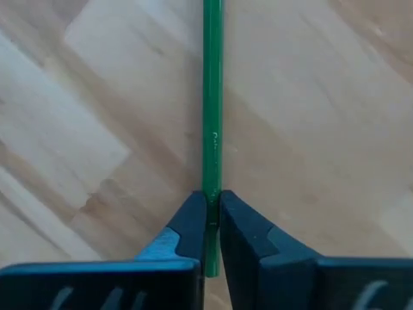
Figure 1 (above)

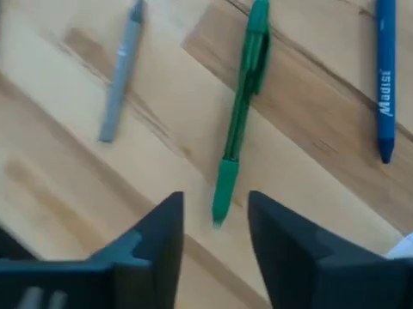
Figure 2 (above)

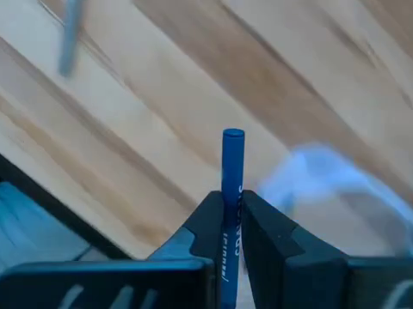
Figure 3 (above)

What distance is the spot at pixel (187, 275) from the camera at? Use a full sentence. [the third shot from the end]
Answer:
The spot at pixel (187, 275) is at a depth of 1.4 in.
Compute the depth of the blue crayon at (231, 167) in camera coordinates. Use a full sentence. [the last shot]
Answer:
The z-distance from the camera to the blue crayon at (231, 167) is 3.8 in.
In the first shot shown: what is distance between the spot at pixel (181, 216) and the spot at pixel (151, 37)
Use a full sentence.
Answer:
A straight line from the spot at pixel (181, 216) to the spot at pixel (151, 37) would be 2.7 in long.
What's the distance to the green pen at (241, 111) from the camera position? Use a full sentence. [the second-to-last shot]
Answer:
The z-distance from the camera to the green pen at (241, 111) is 6.3 in.
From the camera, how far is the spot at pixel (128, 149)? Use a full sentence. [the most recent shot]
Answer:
The distance between the lens and the spot at pixel (128, 149) is 9.2 in.
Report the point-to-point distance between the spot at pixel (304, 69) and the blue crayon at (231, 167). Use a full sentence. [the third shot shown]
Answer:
The segment joining the spot at pixel (304, 69) and the blue crayon at (231, 167) has a length of 5.1 in.
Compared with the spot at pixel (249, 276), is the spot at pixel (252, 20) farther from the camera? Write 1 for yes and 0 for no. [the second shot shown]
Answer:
0
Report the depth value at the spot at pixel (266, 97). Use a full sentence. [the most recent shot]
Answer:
The estimated depth of the spot at pixel (266, 97) from the camera is 8.0 in.
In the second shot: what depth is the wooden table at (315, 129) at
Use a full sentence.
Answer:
The camera is separated from the wooden table at (315, 129) by 6.3 in.
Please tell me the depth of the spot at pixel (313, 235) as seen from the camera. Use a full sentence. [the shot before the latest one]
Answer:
The camera's distance to the spot at pixel (313, 235) comes out to 2.8 in.
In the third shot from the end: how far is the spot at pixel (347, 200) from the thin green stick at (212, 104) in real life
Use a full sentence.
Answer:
The distance of the thin green stick at (212, 104) from the spot at pixel (347, 200) is about 2.5 in.
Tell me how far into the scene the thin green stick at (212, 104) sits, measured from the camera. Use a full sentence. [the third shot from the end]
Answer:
From the look of it, the thin green stick at (212, 104) is 4.0 in from the camera.
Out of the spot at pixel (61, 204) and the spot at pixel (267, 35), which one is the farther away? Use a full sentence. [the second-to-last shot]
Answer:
Checking the spot at pixel (61, 204) against the spot at pixel (267, 35), the farther from the camera turns out to be the spot at pixel (61, 204).
